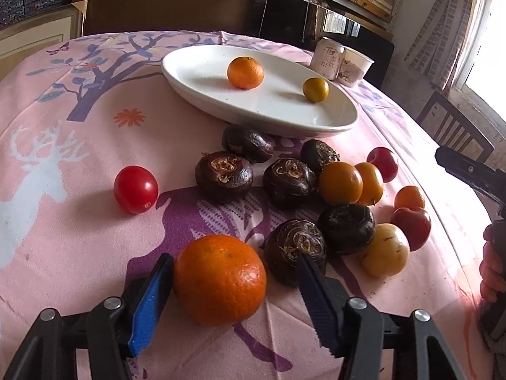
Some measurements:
[request] the dark brown fruit near <240, 139> or the white plate near <276, 108> nearer to camera
[reply] The dark brown fruit.
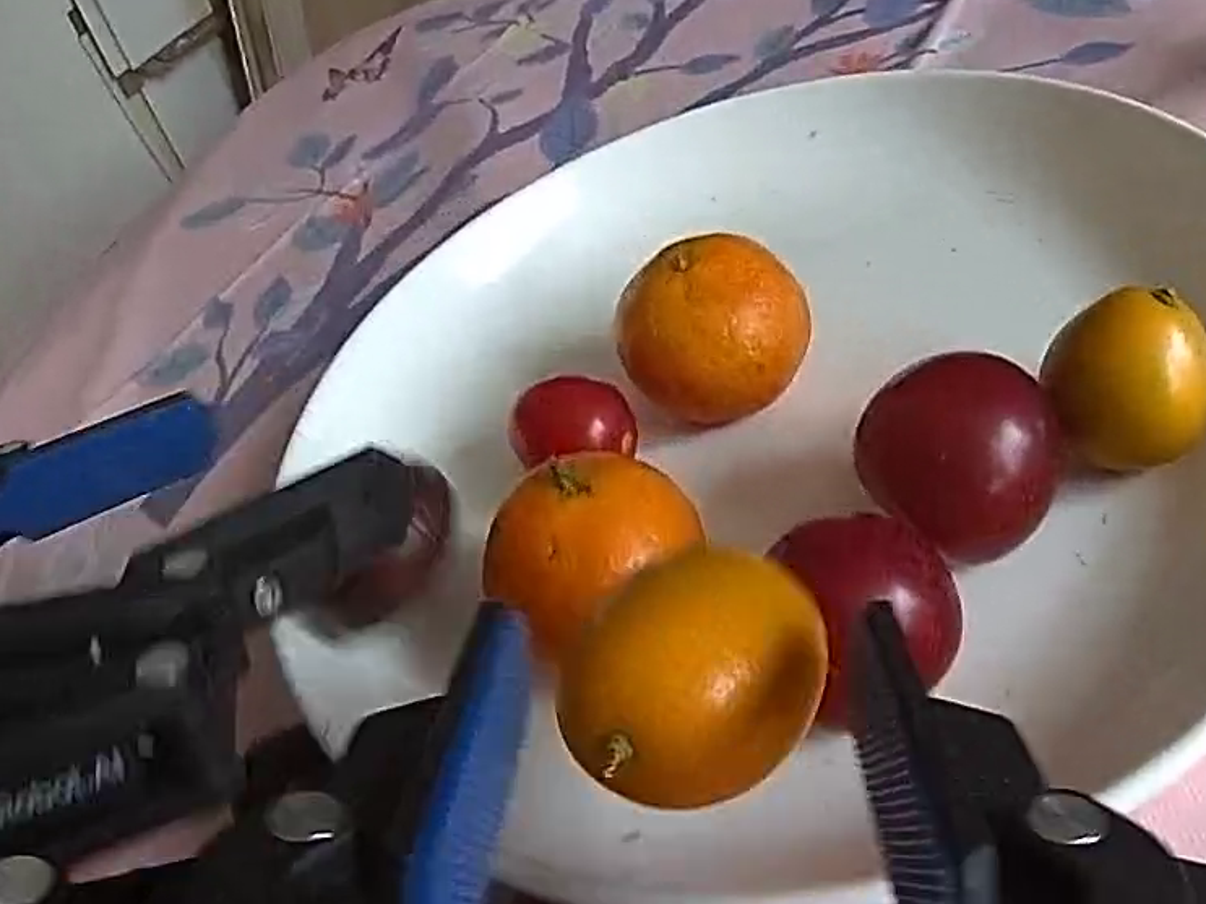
[request] the white plate near <932, 205> or the orange fruit near <716, 315> nearer to camera
[reply] The orange fruit.
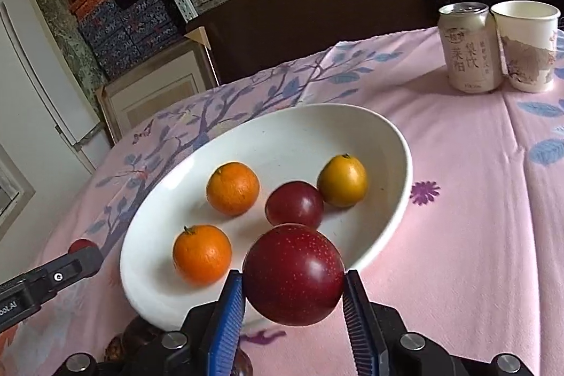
[request] the orange-yellow fruit near <202, 248> or the drink can near <466, 26> nearer to camera
[reply] The orange-yellow fruit.
